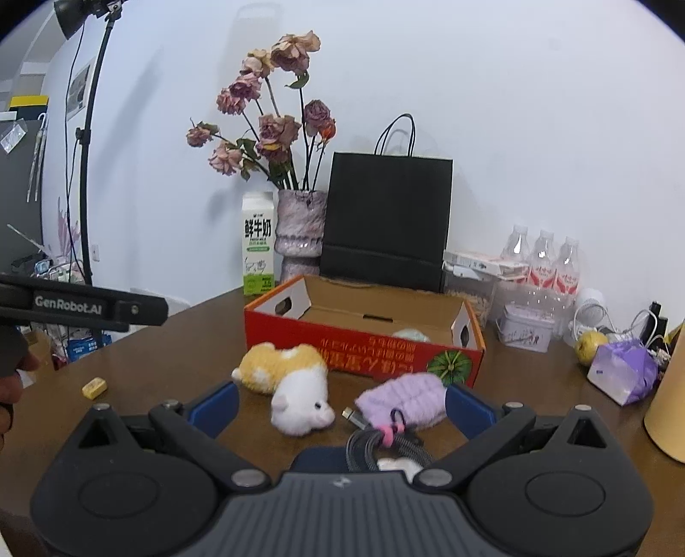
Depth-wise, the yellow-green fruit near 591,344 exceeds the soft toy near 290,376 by 5in.
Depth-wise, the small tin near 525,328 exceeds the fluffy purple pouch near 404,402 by 9in.
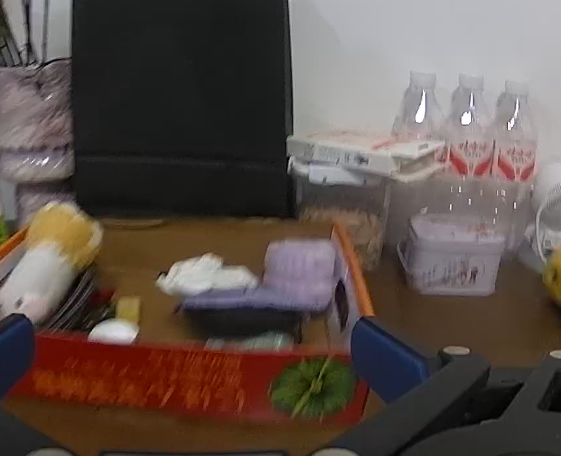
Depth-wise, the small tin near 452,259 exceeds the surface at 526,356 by 4in.
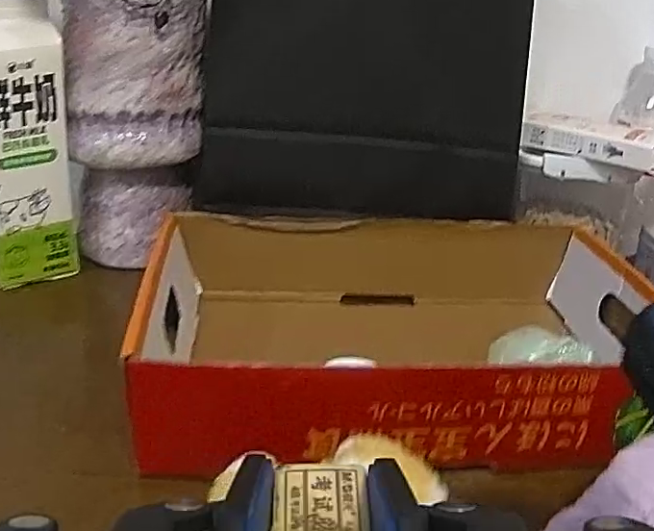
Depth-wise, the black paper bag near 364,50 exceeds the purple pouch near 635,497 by 10in.
